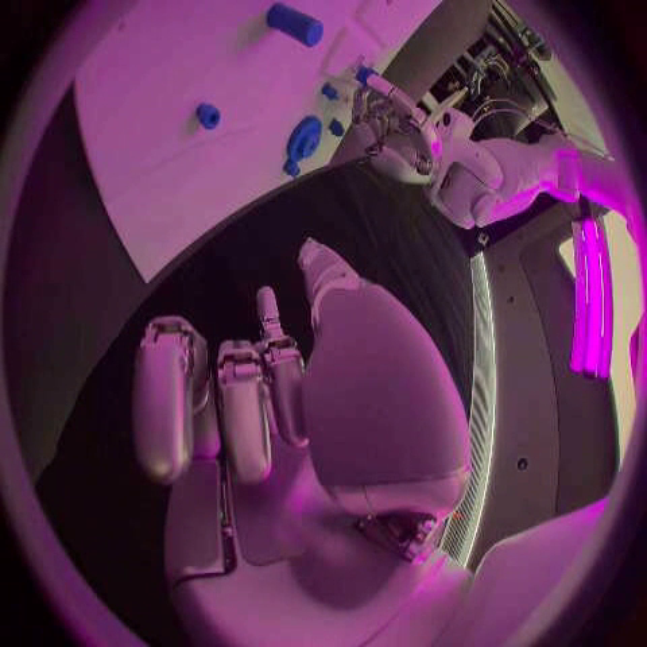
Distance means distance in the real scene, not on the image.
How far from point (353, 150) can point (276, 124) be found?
13.71 inches

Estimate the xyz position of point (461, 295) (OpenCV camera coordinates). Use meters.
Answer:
(1.238, -0.187, 1.283)

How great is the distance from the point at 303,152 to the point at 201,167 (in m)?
0.147

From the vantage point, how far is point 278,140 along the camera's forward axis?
17.9cm

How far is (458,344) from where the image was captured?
3.406ft

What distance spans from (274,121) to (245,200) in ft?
0.328

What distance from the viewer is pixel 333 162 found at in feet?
1.220

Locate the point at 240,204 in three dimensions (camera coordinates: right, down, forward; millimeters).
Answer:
(-110, -133, 221)

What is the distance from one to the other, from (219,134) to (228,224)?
0.441 feet

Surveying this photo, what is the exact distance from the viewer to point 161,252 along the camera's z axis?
0.144 meters

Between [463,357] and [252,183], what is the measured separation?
55.90 inches

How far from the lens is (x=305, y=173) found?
1.008 feet

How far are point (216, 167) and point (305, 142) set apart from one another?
0.128m

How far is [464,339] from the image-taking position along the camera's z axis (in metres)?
1.109

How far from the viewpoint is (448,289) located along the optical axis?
1154mm

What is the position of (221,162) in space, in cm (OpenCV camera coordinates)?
(-9.5, -12.6, 13.6)

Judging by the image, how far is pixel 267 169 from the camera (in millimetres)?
209

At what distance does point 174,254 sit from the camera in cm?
16.6
